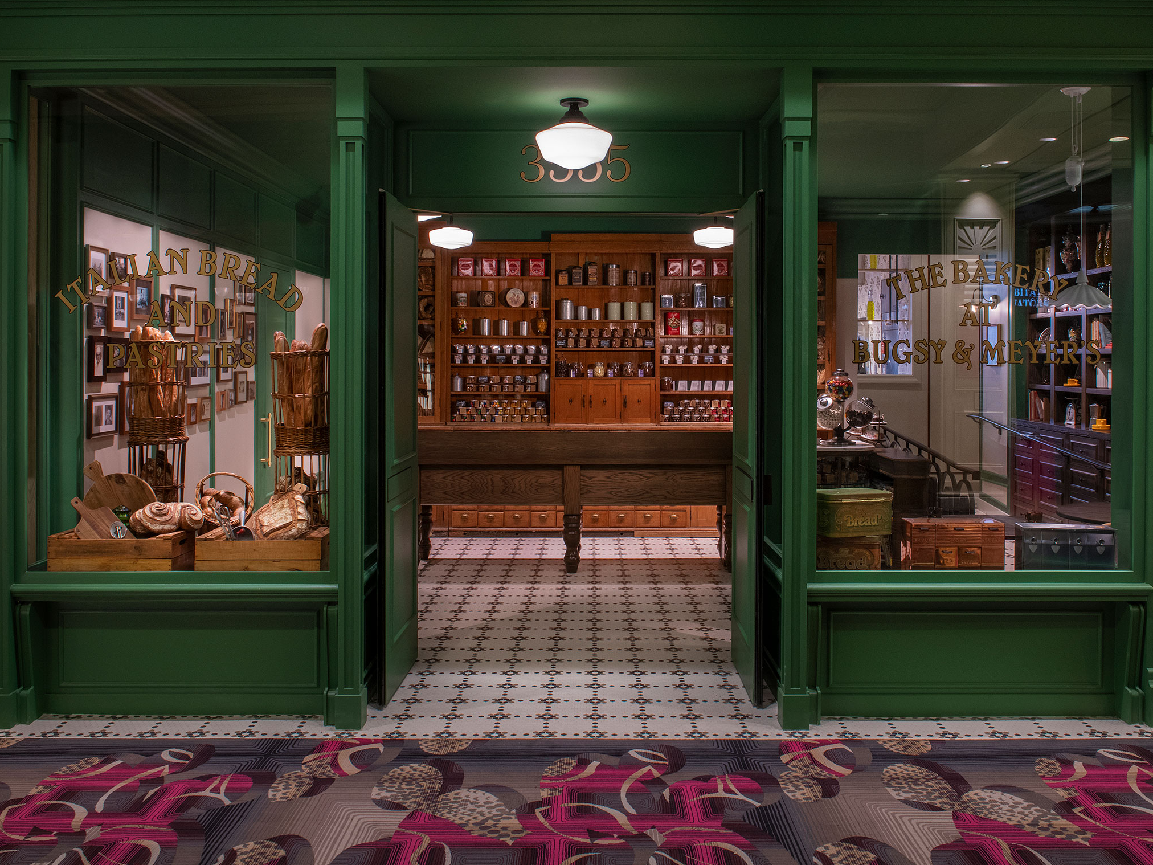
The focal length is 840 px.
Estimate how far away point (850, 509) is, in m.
3.674
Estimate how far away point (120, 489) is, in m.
3.666
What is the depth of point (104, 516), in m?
3.590
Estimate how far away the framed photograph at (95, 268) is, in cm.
367.0
